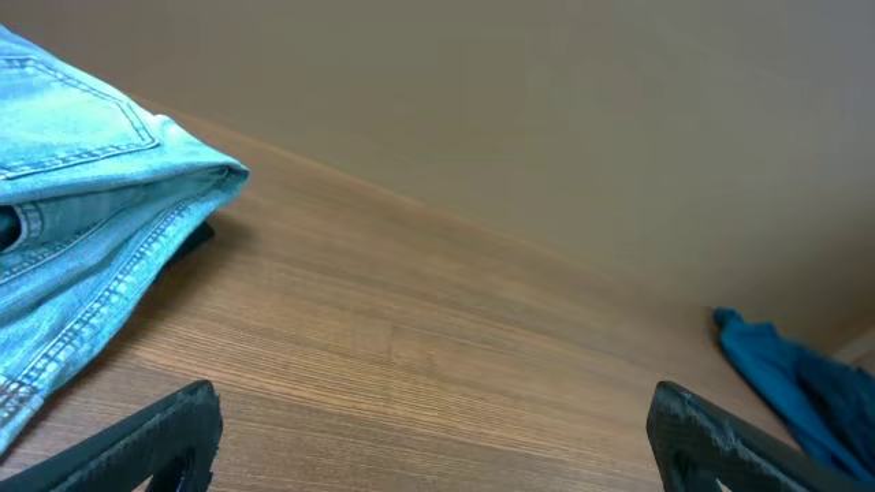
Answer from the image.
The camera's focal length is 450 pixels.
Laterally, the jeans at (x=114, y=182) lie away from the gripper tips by 19.4 cm left.
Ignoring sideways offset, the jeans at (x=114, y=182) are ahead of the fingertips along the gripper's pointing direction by 18.2 cm.
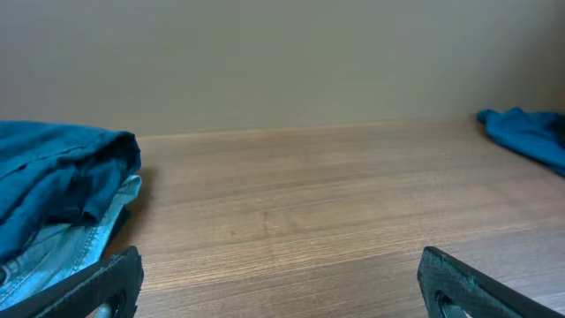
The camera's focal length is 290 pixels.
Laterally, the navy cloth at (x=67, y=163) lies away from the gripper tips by 22.7 cm left.
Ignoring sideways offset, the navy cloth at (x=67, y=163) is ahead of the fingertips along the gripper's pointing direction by 19.6 cm.
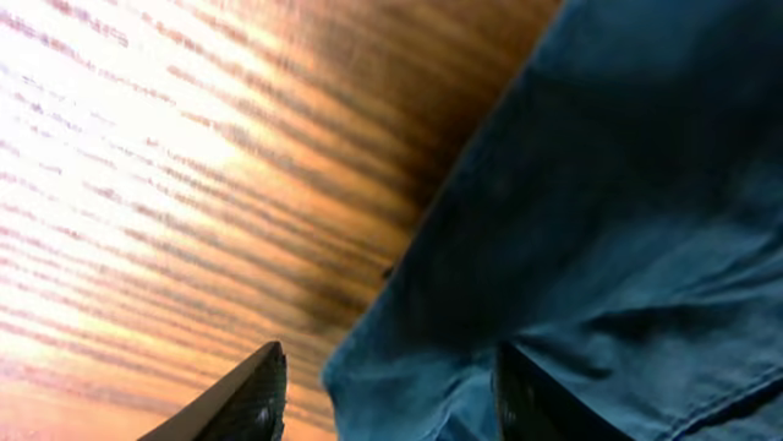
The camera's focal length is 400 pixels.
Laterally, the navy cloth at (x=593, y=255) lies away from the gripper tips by 4.8 cm right.
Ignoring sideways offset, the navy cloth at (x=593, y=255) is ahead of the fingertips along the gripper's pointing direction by 0.9 cm.
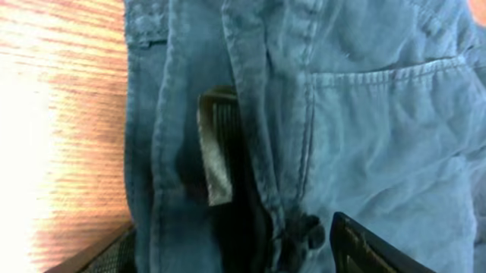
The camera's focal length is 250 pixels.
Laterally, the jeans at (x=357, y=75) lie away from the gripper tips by 7.4 cm right.
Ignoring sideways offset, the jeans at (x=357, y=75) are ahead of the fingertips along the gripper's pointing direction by 9.0 cm.
